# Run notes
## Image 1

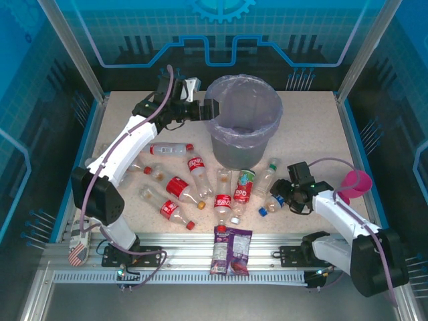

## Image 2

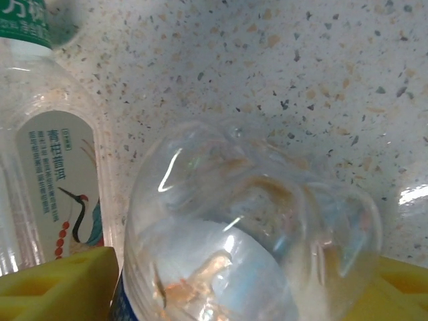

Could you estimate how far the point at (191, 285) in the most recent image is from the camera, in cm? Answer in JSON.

{"answer_cm": 7.1}

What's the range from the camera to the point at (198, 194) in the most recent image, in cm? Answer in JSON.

{"answer_cm": 8.6}

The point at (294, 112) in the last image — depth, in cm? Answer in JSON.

{"answer_cm": 9.2}

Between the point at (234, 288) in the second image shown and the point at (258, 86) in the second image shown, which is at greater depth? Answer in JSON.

{"answer": "point at (258, 86) in the second image shown"}

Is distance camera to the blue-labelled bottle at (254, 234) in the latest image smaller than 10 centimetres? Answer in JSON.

{"answer": true}

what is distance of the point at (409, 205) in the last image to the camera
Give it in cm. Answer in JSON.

{"answer_cm": 8.6}

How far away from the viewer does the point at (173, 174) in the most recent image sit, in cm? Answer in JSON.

{"answer_cm": 9.3}

